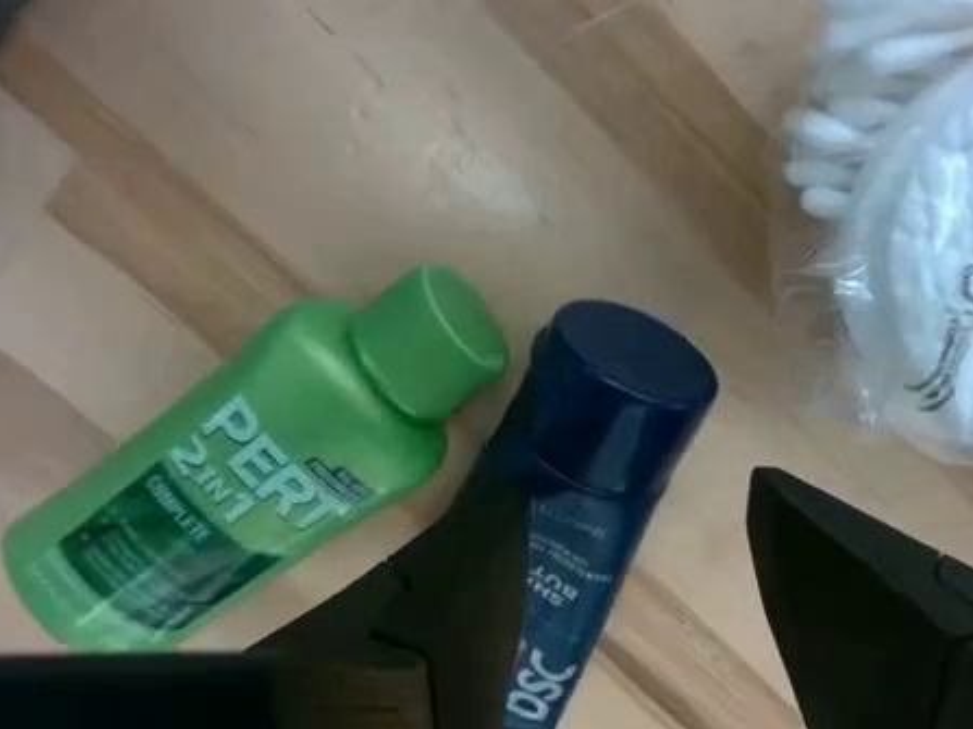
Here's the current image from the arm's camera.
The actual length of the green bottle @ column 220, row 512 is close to 97 mm.
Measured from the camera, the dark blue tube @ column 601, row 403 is 102 mm away.
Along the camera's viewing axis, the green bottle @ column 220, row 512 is 115 mm out.
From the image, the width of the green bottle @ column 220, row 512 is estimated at 33 mm.
